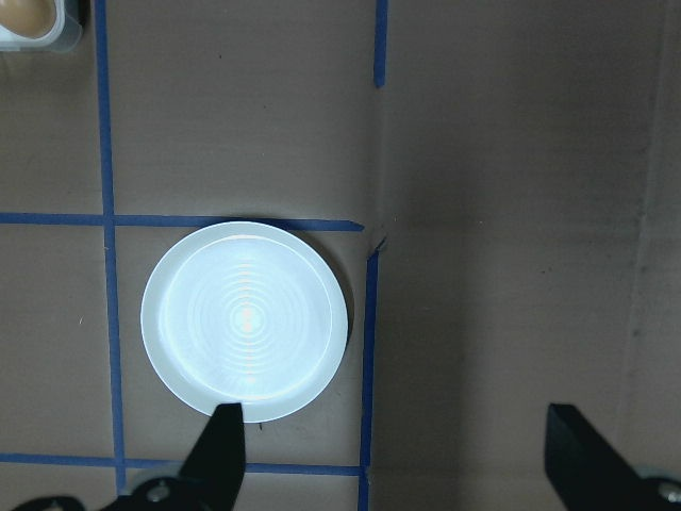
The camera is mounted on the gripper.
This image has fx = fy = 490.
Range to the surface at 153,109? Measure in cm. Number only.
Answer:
43
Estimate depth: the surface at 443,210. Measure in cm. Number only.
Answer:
44
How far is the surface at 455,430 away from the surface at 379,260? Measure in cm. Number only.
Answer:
18
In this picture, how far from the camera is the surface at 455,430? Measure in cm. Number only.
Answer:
47
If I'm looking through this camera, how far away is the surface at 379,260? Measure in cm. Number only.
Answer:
45
